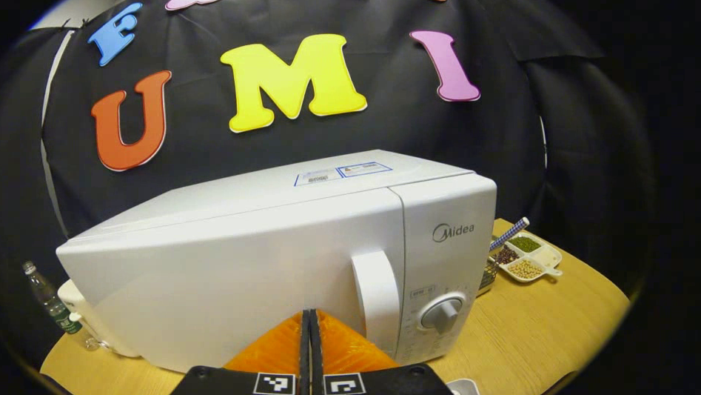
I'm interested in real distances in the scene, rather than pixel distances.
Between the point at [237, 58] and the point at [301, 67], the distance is 18 centimeters.
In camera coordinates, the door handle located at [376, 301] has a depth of 11 centimeters.
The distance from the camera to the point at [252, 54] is 48 centimeters.
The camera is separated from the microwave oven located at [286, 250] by 12 centimeters.
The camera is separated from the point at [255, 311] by 13 centimeters.
